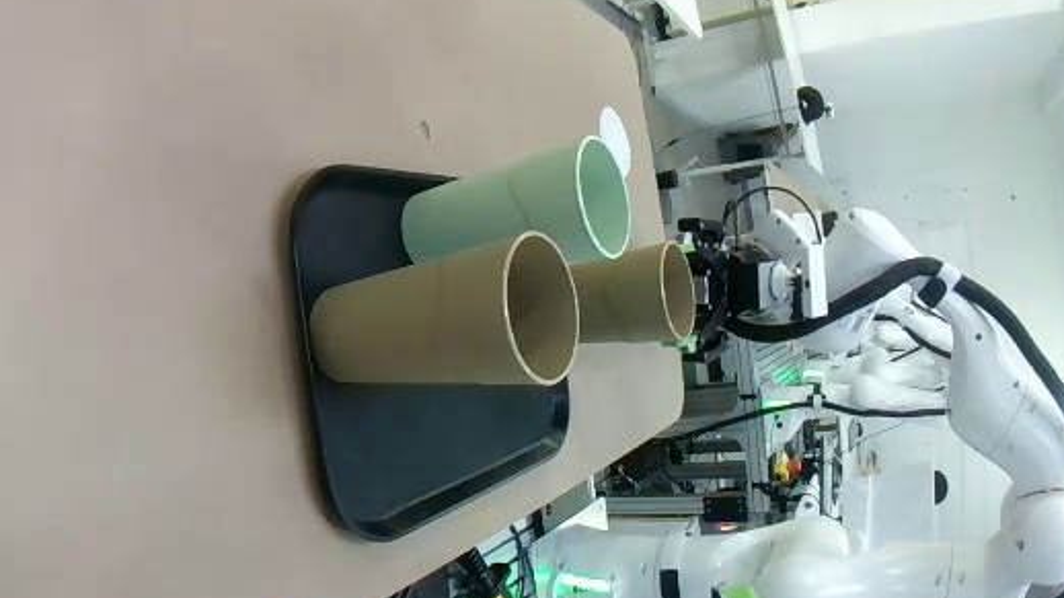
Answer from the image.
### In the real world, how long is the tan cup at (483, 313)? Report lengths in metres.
0.169

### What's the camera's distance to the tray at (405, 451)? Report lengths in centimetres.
54.8

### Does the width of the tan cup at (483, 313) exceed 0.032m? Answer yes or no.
yes

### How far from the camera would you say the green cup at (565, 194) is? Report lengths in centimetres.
47.7

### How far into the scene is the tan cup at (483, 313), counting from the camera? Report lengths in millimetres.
387

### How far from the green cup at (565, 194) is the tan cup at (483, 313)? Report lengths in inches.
5.2

